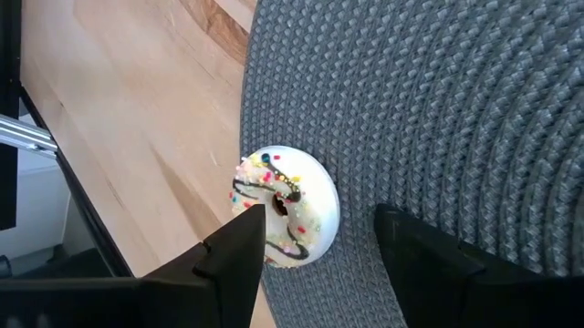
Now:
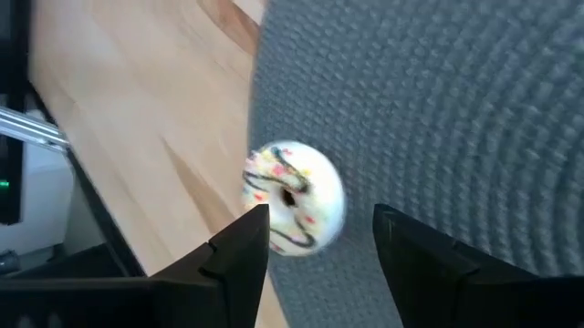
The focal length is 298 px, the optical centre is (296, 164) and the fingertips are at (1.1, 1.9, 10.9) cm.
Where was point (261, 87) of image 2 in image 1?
[251, 88]
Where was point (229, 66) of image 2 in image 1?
[216, 73]
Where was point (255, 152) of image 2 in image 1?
[245, 159]
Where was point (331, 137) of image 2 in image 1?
[327, 141]
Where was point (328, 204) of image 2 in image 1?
[321, 213]
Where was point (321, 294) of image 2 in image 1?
[315, 305]
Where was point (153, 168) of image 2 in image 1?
[142, 175]
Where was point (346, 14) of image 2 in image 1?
[343, 8]
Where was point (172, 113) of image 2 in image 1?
[159, 119]
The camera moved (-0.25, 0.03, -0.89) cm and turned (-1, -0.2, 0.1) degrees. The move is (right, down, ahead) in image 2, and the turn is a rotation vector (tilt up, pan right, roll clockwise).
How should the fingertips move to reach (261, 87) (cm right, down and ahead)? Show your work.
In image 1: (251, 88)
Lens distortion: small
Corrected for the turn = (251, 88) rotated by (1, 0.2, -0.1) degrees = (252, 83)
Parallax in x = 252 - 261 = -9 px, too small to triangulate
Depth by eye: about 13.8 cm
Right of the camera = (x - centre x) * depth / focal length = (261 - 296) * 13.8 / 298 = -1.6 cm
Down from the camera = (y - centre y) * depth / focal length = (87 - 164) * 13.8 / 298 = -3.6 cm
From the fingertips = (right, down, depth) - fingertips = (-1.6, -3.6, 13.8) - (1.1, 1.9, 10.9) = (-2.7, -5.5, 2.9) cm
Between the fingers? no
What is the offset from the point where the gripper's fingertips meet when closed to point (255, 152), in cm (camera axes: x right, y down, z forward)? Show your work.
In image 1: (245, 159)
Lens distortion: small
Corrected for the turn = (245, 159) rotated by (1, 0.2, -0.1) degrees = (246, 154)
Parallax in x = 246 - 255 = -9 px, too small to triangulate
Depth by eye: about 14.5 cm
Right of the camera = (x - centre x) * depth / focal length = (255 - 296) * 14.5 / 298 = -2.0 cm
Down from the camera = (y - centre y) * depth / focal length = (152 - 164) * 14.5 / 298 = -0.6 cm
From the fingertips = (right, down, depth) - fingertips = (-2.0, -0.6, 14.5) - (1.1, 1.9, 10.9) = (-3.1, -2.5, 3.6) cm
Between the fingers? no
